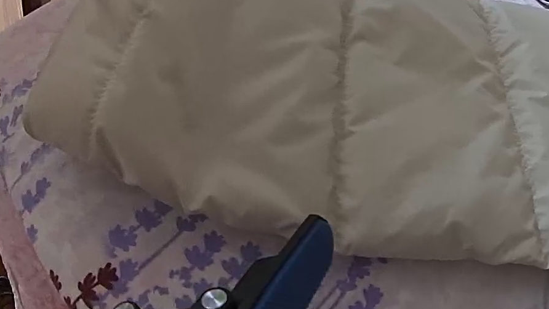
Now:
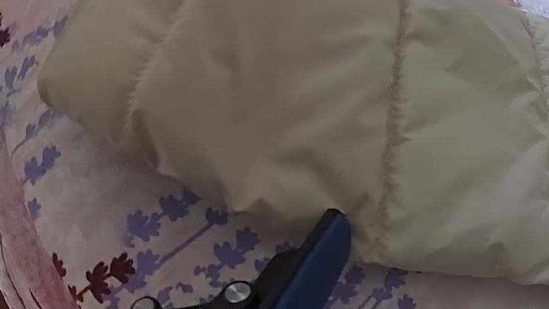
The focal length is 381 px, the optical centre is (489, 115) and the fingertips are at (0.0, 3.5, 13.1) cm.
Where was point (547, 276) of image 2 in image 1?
[517, 254]
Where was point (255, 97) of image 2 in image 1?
[201, 108]
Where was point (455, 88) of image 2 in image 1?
[403, 79]
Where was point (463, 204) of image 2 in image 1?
[414, 187]
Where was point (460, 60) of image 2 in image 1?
[406, 52]
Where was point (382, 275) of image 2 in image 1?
[345, 266]
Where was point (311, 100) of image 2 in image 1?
[252, 104]
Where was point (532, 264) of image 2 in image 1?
[498, 243]
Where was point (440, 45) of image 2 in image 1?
[386, 41]
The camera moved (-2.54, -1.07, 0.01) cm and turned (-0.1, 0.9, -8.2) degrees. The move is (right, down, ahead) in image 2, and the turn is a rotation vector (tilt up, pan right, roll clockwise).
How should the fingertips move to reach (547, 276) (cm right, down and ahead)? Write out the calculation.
In image 1: (517, 254)
Lens distortion: too large to triangulate
Estimated depth ≈ 16.0 cm
Right of the camera ≈ 2.6 cm
Down from the camera ≈ 7.3 cm
From the fingertips = (right, down, depth) - fingertips = (2.6, 7.3, 16.0) - (0.0, 3.5, 13.1) = (2.6, 3.8, 2.9) cm
Would closing now pinch that exact spot? no
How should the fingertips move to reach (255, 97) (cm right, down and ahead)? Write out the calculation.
In image 1: (201, 108)
Lens distortion: too large to triangulate
Estimated depth ≈ 9.7 cm
Right of the camera ≈ -6.9 cm
Down from the camera ≈ -0.5 cm
From the fingertips = (right, down, depth) - fingertips = (-6.9, -0.5, 9.7) - (0.0, 3.5, 13.1) = (-6.9, -4.0, -3.4) cm
Would closing now pinch that exact spot? no
